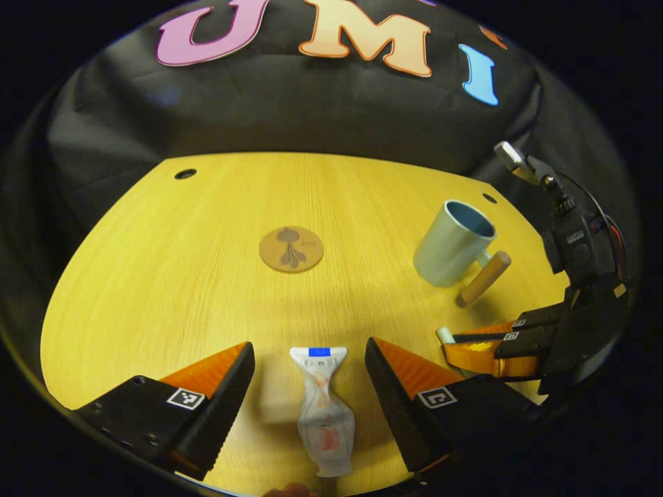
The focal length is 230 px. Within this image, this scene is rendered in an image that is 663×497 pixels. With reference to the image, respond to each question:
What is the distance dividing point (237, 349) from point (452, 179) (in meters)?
0.706

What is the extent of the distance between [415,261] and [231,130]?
529 millimetres

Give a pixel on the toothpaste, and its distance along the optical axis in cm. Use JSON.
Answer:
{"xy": [322, 407], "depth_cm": 13.0}

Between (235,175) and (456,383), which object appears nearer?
(456,383)

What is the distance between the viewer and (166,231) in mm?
263

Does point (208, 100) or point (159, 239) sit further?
point (208, 100)

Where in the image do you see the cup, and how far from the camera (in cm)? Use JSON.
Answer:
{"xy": [454, 242], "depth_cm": 21.5}

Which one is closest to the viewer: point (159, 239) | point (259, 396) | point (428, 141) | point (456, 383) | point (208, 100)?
point (456, 383)

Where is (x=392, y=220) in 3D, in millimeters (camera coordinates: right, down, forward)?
(101, -52, 352)

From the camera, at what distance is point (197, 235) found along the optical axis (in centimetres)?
26.9

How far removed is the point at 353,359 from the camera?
0.184 metres

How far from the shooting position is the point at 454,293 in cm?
25.7

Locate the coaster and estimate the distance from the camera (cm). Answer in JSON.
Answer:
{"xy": [291, 249], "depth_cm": 27.4}

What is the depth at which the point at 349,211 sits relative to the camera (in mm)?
355

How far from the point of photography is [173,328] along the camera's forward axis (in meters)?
0.169

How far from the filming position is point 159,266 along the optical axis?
21.9cm

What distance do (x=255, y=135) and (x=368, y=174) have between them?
0.303 m

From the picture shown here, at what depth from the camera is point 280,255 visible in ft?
0.868

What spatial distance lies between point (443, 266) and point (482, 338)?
4.24 inches

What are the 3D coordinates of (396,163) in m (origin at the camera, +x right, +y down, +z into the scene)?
(0.193, -0.276, 0.578)

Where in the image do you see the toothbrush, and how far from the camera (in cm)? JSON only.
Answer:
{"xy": [444, 335], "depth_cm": 20.1}
